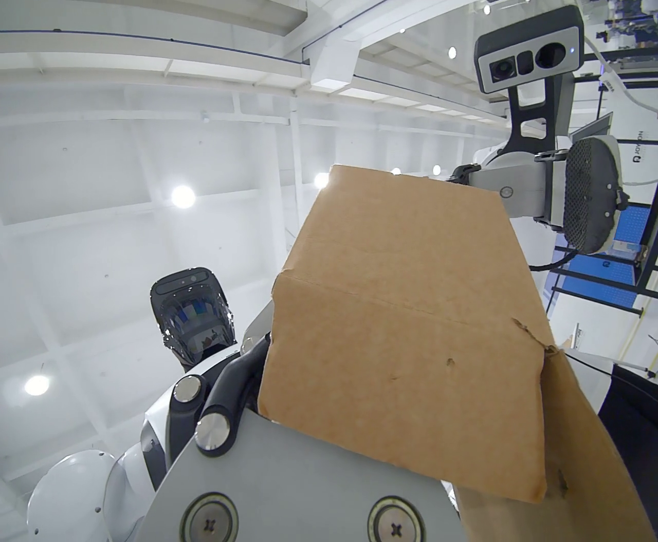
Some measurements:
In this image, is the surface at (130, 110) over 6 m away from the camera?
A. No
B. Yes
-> A
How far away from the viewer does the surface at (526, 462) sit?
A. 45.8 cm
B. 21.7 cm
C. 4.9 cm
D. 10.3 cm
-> C
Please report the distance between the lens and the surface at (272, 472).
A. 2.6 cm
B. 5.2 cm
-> B
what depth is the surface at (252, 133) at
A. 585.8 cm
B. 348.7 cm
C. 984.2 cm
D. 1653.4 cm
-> B
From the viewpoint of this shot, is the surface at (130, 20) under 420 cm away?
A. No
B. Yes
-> B
